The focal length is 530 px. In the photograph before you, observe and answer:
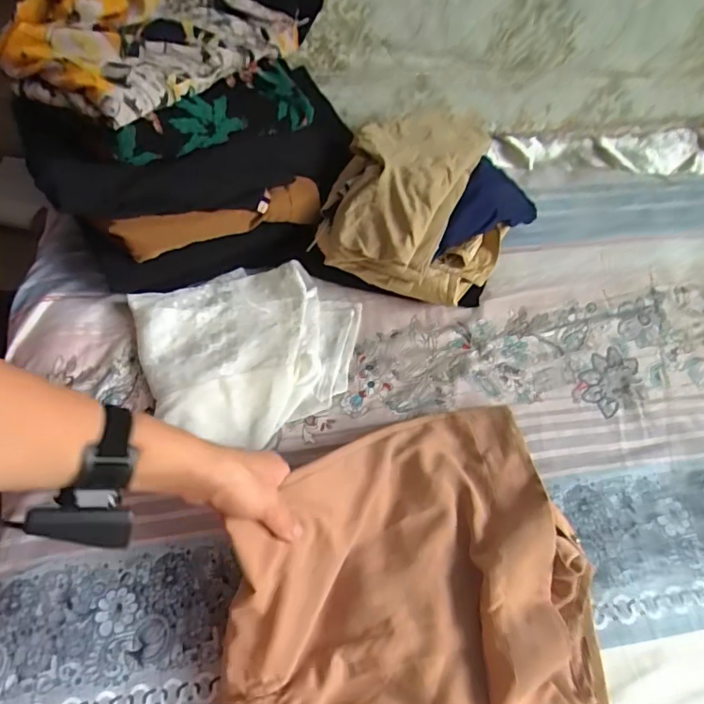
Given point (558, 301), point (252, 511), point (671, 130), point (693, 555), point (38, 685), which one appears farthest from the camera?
point (671, 130)

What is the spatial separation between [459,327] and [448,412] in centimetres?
12.4

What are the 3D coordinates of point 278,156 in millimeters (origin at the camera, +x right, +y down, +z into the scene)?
(-95, -251, 678)

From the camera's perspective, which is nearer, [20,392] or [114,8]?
[20,392]

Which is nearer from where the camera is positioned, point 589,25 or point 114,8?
point 114,8

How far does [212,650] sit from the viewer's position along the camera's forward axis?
0.493 meters

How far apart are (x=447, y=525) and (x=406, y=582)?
0.069 meters

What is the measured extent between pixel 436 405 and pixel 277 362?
7.70 inches

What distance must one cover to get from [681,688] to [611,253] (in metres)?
0.525

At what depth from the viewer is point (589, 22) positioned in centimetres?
72.9

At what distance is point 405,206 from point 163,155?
28.3cm

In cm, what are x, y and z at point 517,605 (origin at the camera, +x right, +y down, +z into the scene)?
(15.0, 23.0, 47.8)

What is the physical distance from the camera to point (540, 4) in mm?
711

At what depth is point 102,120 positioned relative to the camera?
0.540 meters

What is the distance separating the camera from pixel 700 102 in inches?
32.55

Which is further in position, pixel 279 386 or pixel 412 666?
pixel 279 386

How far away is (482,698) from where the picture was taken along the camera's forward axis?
44.4 cm

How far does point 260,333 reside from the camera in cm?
65.5

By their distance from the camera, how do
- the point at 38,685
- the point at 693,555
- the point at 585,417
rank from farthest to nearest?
the point at 585,417
the point at 693,555
the point at 38,685

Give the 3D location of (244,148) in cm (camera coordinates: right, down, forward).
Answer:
(-13.0, -24.7, 64.2)

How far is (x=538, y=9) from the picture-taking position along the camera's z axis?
2.349 ft

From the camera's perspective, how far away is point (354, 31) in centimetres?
71.9

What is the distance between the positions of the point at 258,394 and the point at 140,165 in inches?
11.19
